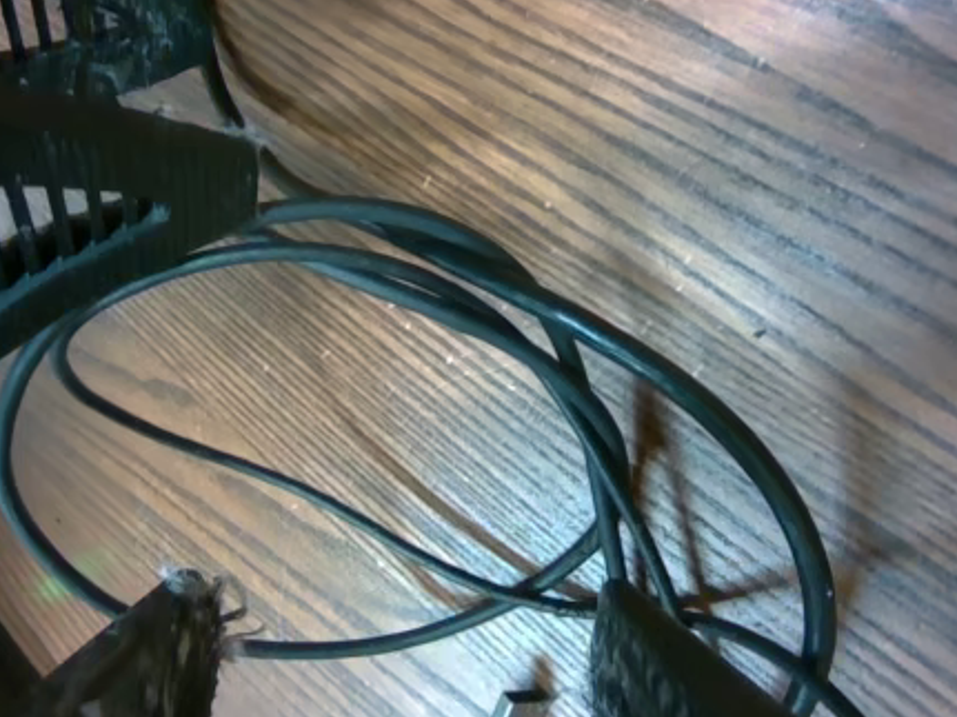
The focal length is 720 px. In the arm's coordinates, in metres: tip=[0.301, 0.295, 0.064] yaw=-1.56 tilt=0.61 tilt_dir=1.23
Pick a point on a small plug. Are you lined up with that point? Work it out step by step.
Small plug: pixel (516, 709)
Spot straight below the gripper: (585, 462)
Error right in the picture ≈ -0.014 m
Error up in the picture ≈ -0.067 m
Picture right, in the arm's axes = (cos(yaw), sin(yaw)) = (cos(-1.56), sin(-1.56)) = (0.011, -1.000)
Picture up, in the arm's axes = (-sin(yaw), cos(yaw)) = (1.000, 0.011)
Move = error right × picture right + error up × picture up = -0.014 × (0.011, -1.000) + (-0.067) × (1.000, 0.011) = (-0.067, 0.013) m
New position = tip + move = (0.301, 0.295) + (-0.067, 0.013) = (0.234, 0.308) m
Length of the move = √((-0.067)² + 0.013²) = 0.068 m
Lined up (within 0.02 m)? 0.068 ≥ 0.02, so no
